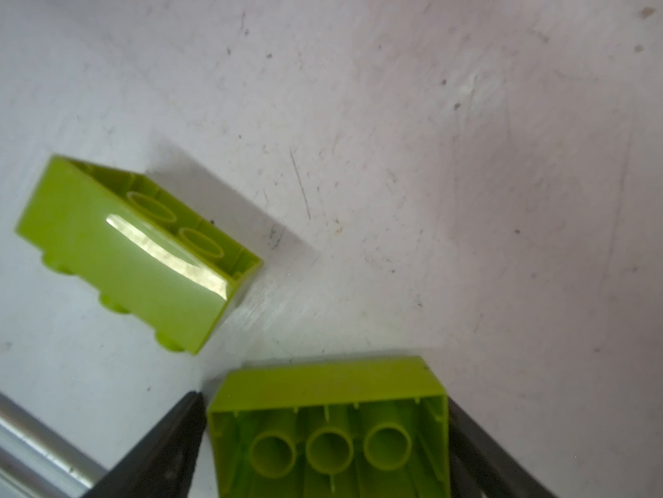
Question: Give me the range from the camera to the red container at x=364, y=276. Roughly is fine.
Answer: I can't see the red container here.

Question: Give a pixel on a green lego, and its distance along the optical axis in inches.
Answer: x=330, y=448, 3 inches

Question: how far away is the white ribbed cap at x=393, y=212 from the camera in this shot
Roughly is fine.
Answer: I don't see any white ribbed cap in this image.

